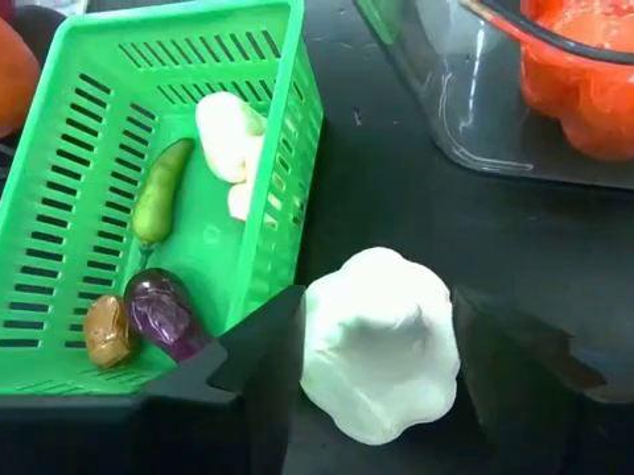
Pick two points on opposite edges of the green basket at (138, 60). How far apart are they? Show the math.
True size ~ 11.5 cm
Edges: (14, 161), (295, 254)
Size in the image = sqrt((295 - 14)**2 + (254 - 161)**2) = 296 px
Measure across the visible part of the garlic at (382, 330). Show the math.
True size ~ 6.1 cm
Edges: (376, 444), (387, 249)
Size in the image = sqrt((387 - 376)**2 + (444 - 249)**2) = 195 px
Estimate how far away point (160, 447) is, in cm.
3.7
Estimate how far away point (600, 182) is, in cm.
15.2
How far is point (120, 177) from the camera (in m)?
0.204
